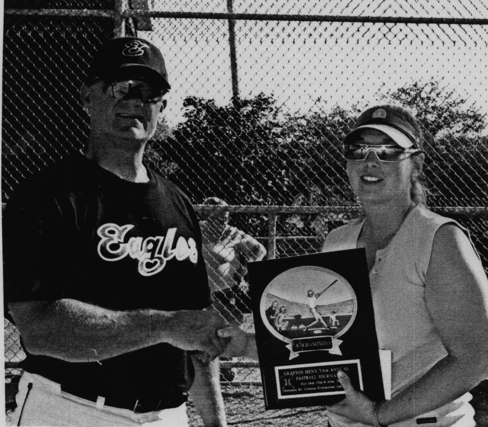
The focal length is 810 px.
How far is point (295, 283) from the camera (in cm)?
168.2
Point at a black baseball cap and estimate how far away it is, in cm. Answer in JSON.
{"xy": [129, 61], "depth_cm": 190.1}
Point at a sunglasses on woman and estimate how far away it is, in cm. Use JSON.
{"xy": [379, 151], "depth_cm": 171.8}
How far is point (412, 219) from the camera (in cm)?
166.7
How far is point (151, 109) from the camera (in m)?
1.937
